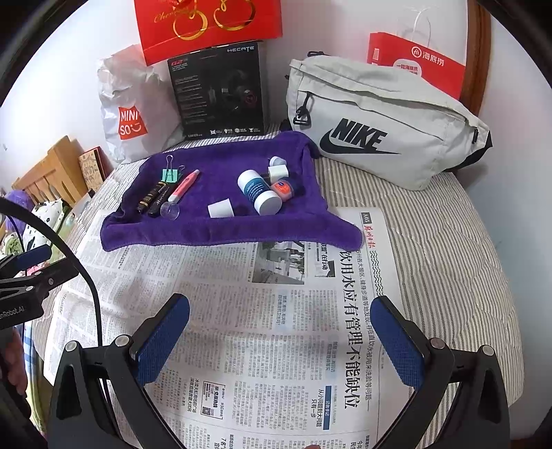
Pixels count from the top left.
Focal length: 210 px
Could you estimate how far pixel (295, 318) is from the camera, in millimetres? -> 209 millimetres
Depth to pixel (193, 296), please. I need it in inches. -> 9.0 inches
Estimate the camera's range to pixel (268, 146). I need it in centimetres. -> 37.9 centimetres
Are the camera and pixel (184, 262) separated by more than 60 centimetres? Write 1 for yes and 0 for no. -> 0
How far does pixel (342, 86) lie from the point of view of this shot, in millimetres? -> 295 millimetres
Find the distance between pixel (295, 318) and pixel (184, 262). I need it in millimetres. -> 161 millimetres
